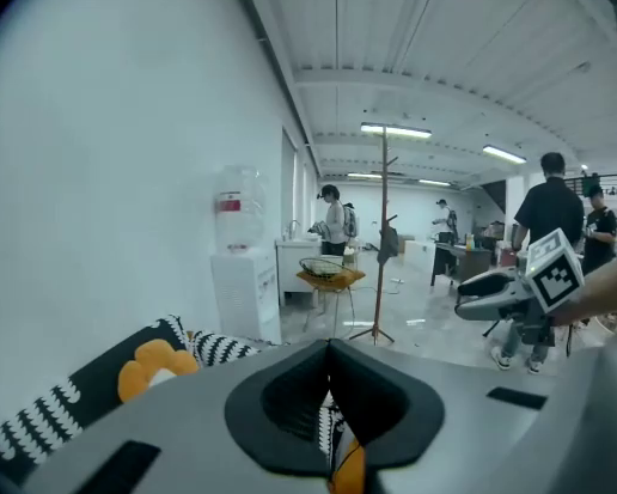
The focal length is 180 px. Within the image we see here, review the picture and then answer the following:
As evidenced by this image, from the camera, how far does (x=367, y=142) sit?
3378 mm

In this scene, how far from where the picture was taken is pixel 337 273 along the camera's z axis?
1431 millimetres

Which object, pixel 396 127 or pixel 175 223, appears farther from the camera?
pixel 396 127

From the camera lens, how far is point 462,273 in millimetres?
1896

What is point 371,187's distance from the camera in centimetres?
483.0

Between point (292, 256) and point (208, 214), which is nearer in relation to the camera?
point (208, 214)

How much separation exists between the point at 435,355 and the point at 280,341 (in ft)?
4.091

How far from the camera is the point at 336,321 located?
1.758 meters

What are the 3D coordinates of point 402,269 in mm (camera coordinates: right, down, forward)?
(2038, 491, 3586)

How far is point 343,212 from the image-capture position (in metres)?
2.357

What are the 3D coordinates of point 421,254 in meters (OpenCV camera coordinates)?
(2.559, 0.149, 3.626)

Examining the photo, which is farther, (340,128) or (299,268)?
(340,128)

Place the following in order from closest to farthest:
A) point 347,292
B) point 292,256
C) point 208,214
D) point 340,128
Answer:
point 208,214
point 292,256
point 347,292
point 340,128

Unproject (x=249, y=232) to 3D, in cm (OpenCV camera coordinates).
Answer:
(-32.9, -8.0, 99.3)

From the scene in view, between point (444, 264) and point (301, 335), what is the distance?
2.518m

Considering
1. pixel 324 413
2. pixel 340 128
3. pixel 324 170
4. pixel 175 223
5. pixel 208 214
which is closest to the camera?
pixel 324 413

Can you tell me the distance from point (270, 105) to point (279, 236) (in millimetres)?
1438

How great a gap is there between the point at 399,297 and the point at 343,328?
1.125 m

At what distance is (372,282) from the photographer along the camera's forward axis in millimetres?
2851

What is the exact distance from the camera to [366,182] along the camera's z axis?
15.845 ft

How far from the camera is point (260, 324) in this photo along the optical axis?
967 mm

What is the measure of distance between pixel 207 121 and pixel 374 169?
4.657m

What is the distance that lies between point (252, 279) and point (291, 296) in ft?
4.867
